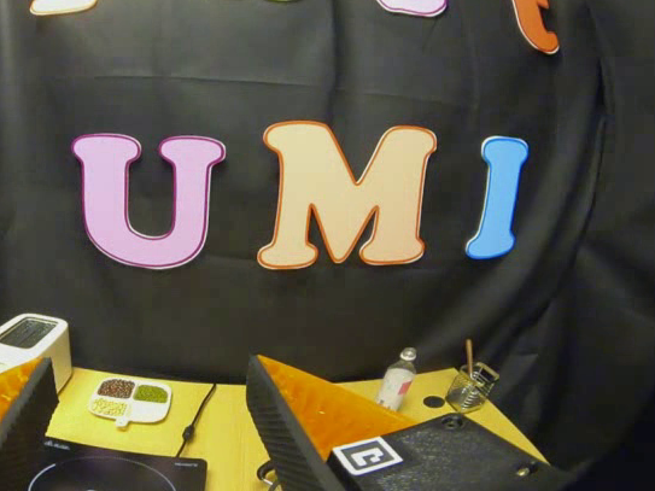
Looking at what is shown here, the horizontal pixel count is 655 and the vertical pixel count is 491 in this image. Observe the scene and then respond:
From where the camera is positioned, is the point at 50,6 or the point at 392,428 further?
the point at 50,6

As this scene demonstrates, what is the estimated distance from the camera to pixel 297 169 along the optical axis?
67.4 cm

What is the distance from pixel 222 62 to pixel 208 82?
0.178 ft

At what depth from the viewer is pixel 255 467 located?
1.770 feet

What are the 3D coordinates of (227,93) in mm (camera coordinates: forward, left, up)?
(621, 163, 306)

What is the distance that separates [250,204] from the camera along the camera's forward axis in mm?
670

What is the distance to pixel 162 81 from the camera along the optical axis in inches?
22.93

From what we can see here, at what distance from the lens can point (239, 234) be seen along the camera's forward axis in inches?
26.60

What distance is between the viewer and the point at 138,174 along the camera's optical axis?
60.6cm

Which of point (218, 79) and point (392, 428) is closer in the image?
point (392, 428)

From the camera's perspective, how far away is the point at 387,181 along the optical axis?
2.409 ft

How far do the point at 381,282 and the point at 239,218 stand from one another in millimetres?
324

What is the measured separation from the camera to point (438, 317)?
2.782 ft

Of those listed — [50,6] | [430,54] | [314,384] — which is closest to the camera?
[314,384]

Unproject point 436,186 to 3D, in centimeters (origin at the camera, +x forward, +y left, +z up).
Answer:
(77.6, -23.2, 12.4)

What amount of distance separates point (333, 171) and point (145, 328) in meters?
0.48

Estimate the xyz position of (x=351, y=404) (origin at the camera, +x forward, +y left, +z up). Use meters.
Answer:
(0.120, -0.013, -0.058)

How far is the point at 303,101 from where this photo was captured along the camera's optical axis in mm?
665

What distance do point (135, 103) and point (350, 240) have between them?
490mm

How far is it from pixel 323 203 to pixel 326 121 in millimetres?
169

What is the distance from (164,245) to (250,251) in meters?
0.16

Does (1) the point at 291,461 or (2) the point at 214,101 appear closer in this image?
(1) the point at 291,461

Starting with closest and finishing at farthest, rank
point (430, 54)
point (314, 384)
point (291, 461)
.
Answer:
point (291, 461) < point (314, 384) < point (430, 54)
